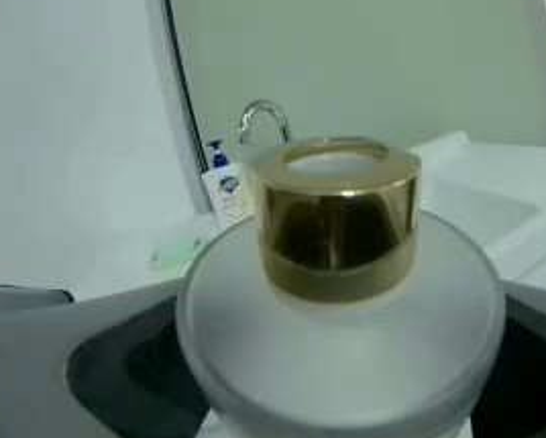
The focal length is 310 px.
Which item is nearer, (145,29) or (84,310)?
(84,310)

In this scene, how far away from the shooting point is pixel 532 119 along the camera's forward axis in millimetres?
929

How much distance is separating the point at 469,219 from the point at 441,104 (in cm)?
52.6

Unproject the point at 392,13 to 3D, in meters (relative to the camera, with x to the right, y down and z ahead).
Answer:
(0.367, -0.650, 0.781)

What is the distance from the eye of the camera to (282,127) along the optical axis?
0.653 m

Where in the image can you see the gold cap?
(337, 212)

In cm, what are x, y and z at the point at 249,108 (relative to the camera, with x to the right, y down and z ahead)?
(-5.1, -21.0, 57.9)

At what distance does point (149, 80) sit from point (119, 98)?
0.085 meters

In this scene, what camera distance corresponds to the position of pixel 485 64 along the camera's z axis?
0.850 metres

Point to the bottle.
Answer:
(343,312)

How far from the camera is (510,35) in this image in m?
0.823

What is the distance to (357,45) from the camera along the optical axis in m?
0.807

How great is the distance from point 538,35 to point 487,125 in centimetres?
53.4

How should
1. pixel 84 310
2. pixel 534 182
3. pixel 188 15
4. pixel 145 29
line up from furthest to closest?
pixel 188 15, pixel 145 29, pixel 534 182, pixel 84 310

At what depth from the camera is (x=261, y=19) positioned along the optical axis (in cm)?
76.8

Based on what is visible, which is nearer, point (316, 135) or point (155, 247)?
point (155, 247)

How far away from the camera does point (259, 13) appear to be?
762mm

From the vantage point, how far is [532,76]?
0.878 metres

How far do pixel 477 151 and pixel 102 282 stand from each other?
0.978 meters
